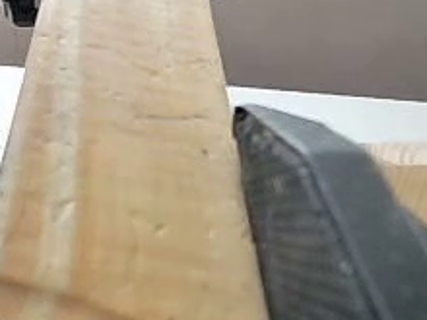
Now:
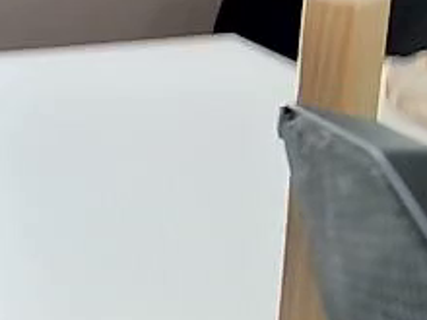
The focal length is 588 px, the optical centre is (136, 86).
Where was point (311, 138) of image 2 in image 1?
on the gripper
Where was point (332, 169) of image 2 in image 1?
on the gripper
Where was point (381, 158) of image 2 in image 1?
on the gripper
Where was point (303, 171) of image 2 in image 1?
on the gripper
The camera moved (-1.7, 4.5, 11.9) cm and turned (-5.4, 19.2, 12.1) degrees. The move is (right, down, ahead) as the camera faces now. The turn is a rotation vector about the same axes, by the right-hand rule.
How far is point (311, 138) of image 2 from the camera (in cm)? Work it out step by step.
Same point in image 1: it moves with the camera, so can't triangulate
Depth ~ 9.1 cm
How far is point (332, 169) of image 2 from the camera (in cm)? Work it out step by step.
Same point in image 1: it moves with the camera, so can't triangulate
Depth ~ 8.2 cm
